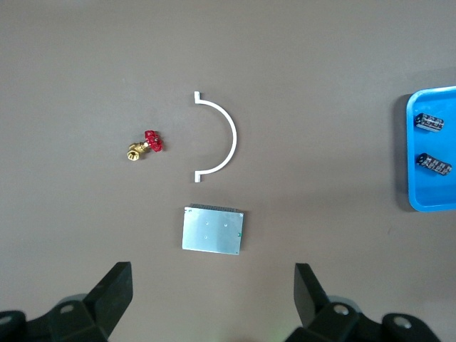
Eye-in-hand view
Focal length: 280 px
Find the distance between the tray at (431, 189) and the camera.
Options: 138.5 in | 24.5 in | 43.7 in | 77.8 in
24.5 in
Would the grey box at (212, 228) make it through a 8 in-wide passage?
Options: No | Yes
Yes
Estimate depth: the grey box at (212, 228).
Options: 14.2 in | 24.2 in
24.2 in
